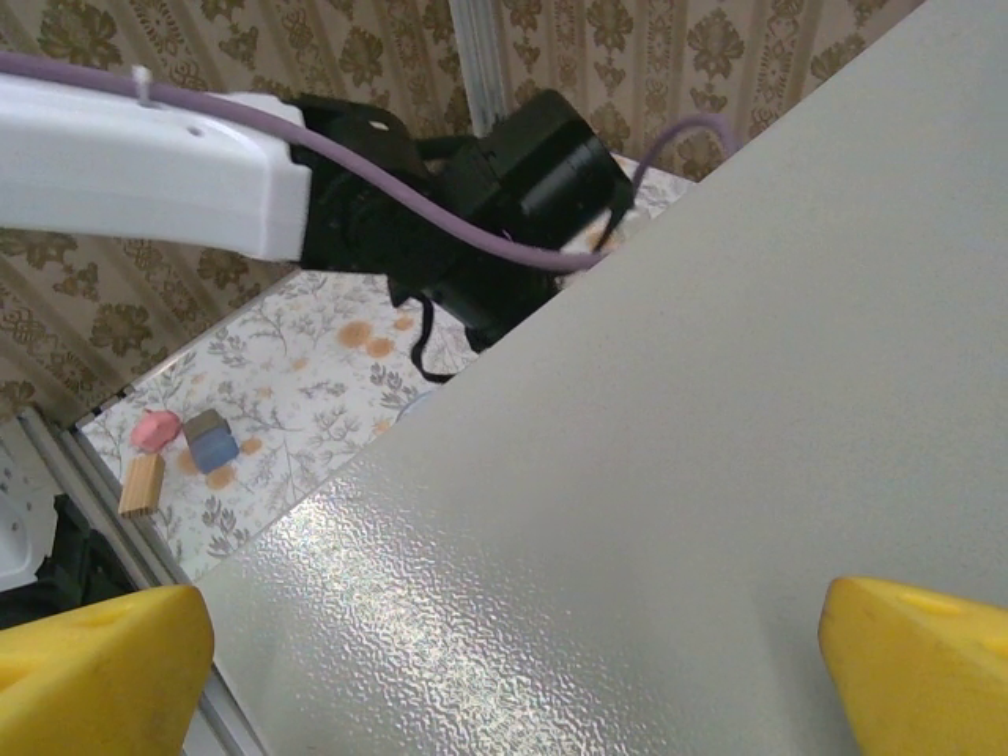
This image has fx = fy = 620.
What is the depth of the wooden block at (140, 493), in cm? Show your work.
True size ≈ 6.3 cm
Edge pixels: (136, 516), (148, 454)
Size in the image = √((148 − 136)² + (516 − 454)²) = 63 px
Distance = focal length × true size ÷ size in the image = 620 × 6.3 ÷ 63 = 62.0 cm
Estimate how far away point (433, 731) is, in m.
0.112
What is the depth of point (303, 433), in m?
0.607
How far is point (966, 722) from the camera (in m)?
0.066
